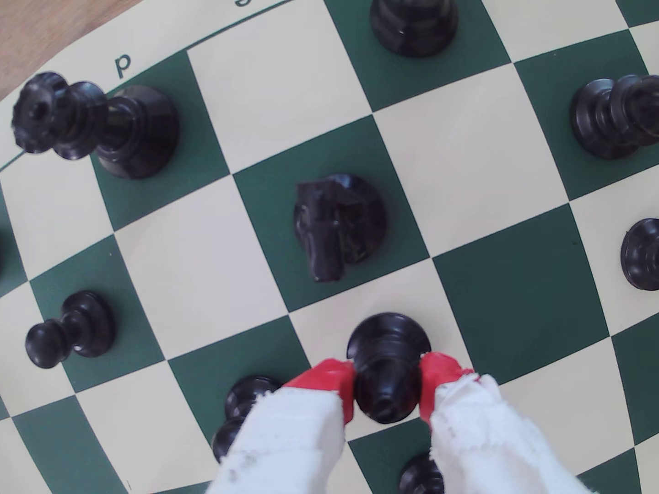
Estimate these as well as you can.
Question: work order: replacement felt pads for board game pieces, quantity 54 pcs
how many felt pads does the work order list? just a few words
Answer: 54 pcs

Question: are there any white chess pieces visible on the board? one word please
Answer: no

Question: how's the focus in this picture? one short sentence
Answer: the picture is a little soft, but the main shapes are clear.

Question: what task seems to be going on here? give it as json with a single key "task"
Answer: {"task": "moving a chess piece on a board"}

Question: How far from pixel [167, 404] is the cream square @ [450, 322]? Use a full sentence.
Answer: As the crow flies, the cream square @ [450, 322] to pixel [167, 404] is 7.9 centimetres.

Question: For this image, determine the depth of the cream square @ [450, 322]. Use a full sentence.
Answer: The camera's distance to the cream square @ [450, 322] comes out to 13.4 centimetres.

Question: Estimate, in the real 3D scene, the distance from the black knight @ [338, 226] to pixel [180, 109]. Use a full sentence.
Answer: The estimated distance from pixel [180, 109] to the black knight @ [338, 226] is 6.2 centimetres.

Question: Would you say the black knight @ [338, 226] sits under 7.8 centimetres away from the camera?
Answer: No.

